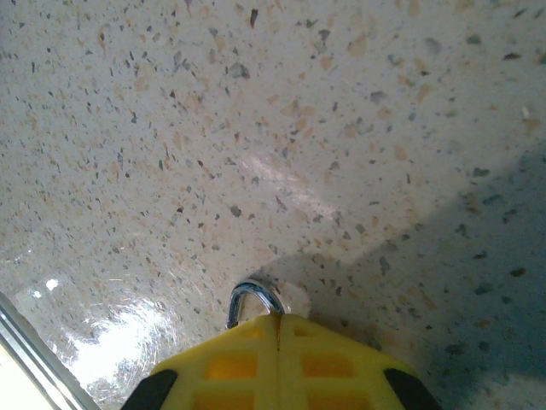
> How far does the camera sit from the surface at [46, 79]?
12.5 cm from the camera.
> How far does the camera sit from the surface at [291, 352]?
7.0 cm from the camera.
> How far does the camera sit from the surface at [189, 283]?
11.7 cm from the camera.
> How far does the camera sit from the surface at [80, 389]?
21.7 cm from the camera.
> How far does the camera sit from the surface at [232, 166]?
9.0 cm from the camera.
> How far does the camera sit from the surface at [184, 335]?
12.9 cm from the camera.
